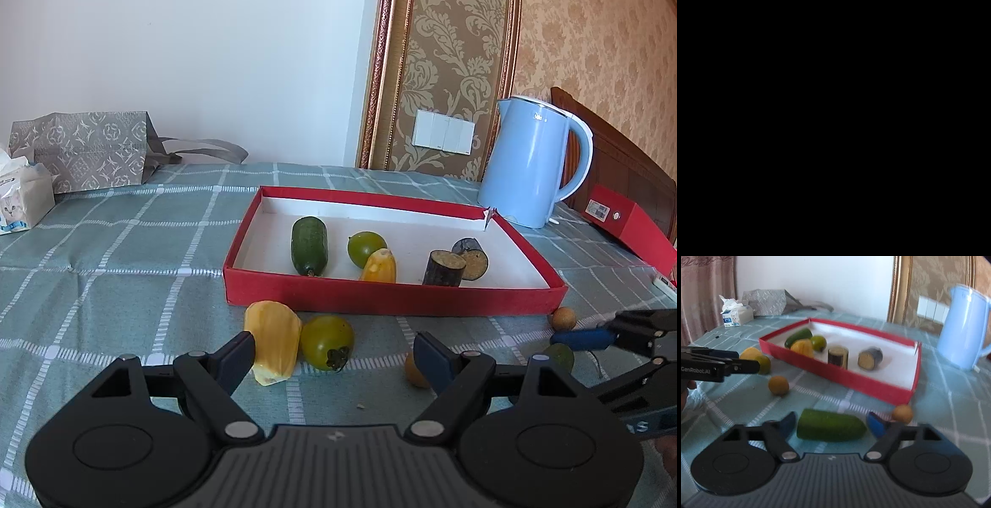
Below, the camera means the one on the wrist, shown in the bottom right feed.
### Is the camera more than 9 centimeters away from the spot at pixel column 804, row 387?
Yes.

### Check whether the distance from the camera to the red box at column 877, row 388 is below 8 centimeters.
No.

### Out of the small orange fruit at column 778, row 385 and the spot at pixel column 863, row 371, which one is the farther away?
The spot at pixel column 863, row 371.

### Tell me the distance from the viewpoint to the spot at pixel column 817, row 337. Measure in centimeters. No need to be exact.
28 centimeters.

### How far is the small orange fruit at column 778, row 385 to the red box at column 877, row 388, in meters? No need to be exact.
0.13 meters.

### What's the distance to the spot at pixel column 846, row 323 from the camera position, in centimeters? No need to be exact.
36 centimeters.

